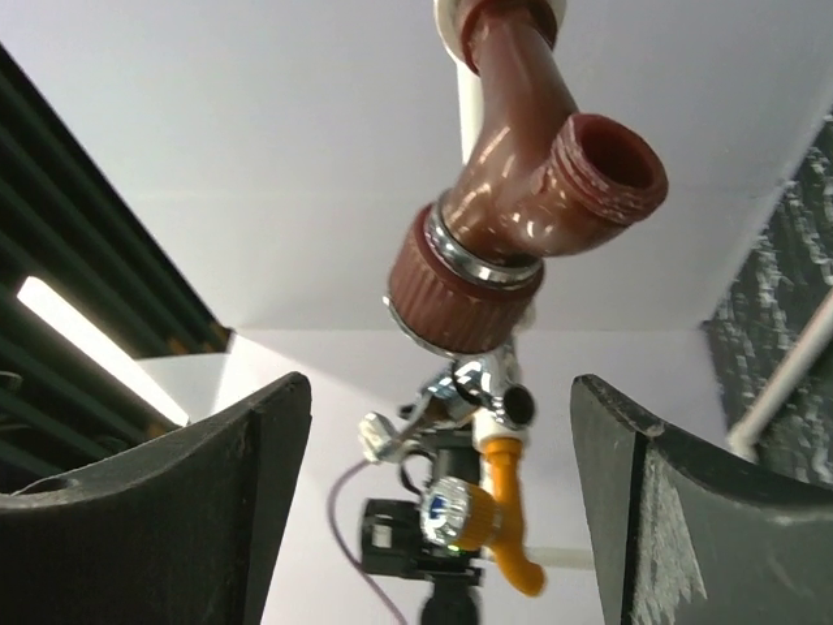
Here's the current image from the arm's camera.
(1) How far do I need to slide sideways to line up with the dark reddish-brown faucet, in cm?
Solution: right: 2.2 centimeters
